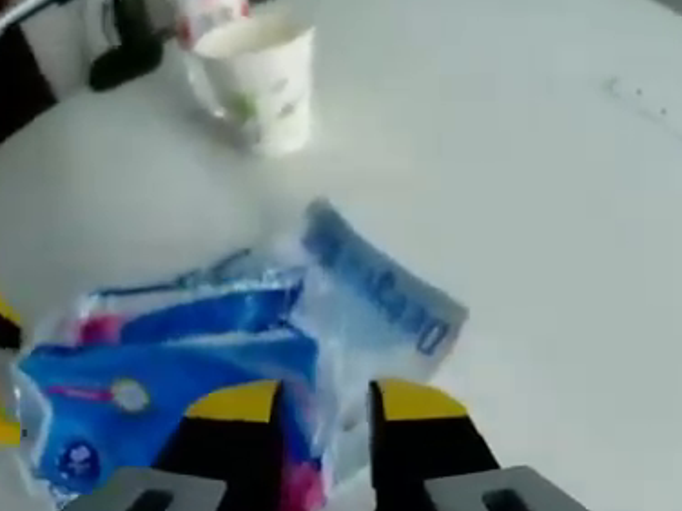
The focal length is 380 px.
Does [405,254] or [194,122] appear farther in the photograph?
[194,122]

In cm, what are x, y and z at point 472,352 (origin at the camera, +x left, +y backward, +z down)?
(-6.0, -16.4, 4.5)

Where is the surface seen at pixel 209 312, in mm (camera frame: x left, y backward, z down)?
(53, -149, 24)

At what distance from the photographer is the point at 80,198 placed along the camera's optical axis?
0.809 ft

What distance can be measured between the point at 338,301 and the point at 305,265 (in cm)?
2.6

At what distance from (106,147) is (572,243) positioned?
35.9cm

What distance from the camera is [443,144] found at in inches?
9.62

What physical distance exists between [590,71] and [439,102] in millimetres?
190

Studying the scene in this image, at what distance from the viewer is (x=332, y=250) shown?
0.595ft

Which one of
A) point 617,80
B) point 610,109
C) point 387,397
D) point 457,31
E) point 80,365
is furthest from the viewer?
point 457,31

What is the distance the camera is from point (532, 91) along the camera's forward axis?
27.6 cm

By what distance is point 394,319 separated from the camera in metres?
0.160

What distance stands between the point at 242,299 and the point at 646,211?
9.93 inches

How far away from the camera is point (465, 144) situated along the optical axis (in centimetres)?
24.3

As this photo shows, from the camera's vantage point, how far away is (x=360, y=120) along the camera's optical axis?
0.873 feet

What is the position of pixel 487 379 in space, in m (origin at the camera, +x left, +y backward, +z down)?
(-0.065, -0.156, 0.056)

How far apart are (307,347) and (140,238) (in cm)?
14.6

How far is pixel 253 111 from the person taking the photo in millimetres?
217

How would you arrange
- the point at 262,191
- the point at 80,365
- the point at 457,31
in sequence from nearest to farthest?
the point at 80,365 < the point at 262,191 < the point at 457,31

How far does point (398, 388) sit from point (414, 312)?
5.6 cm

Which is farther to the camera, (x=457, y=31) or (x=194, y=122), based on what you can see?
(x=457, y=31)

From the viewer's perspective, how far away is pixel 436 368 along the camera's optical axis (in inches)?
5.76

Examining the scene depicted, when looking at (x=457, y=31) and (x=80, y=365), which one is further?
(x=457, y=31)
